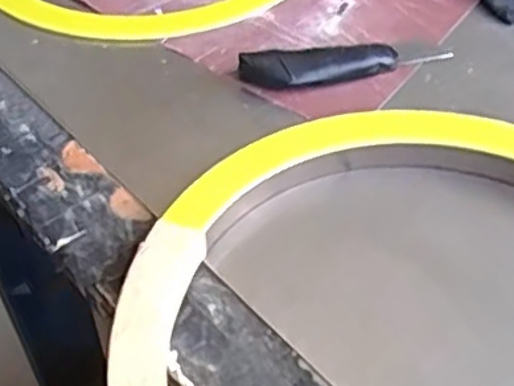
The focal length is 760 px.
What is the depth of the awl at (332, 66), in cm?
36.6
